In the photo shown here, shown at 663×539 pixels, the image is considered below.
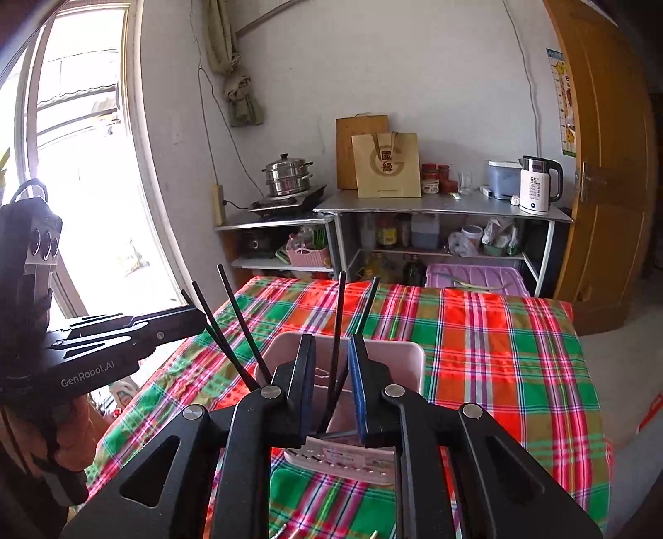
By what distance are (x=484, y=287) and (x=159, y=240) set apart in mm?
1653

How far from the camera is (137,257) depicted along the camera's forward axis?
10.059 feet

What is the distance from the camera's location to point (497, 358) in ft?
1.06

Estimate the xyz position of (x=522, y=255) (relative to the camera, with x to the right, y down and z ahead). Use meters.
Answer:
(1.059, -0.127, 1.104)

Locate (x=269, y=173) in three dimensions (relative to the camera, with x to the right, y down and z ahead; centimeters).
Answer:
(-32.0, -55.9, 126.3)

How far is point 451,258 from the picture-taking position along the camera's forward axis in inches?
52.22

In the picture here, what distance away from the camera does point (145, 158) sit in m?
0.93

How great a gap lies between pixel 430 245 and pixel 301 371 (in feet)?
4.52

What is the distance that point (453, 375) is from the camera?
319 millimetres

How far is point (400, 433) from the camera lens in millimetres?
64

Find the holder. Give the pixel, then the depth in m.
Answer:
(398,365), 0.228 m

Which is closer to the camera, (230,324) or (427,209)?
(230,324)

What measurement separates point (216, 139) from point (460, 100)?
4.573 ft

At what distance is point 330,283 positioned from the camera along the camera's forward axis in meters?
0.59

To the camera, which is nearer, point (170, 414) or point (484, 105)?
point (170, 414)

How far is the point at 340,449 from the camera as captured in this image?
177mm

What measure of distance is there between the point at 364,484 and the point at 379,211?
0.97 meters

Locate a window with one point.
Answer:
(83, 166)

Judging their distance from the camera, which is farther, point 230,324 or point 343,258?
point 343,258
